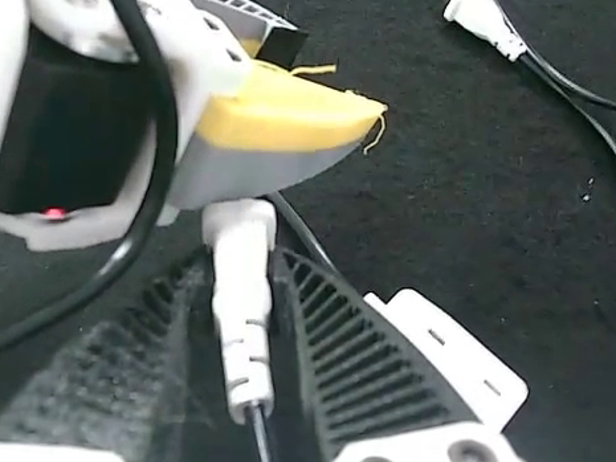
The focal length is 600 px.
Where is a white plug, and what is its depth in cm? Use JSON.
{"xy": [239, 229], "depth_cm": 12.2}
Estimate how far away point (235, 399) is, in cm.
10.7
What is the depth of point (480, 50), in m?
0.280
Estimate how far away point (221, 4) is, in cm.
15.6
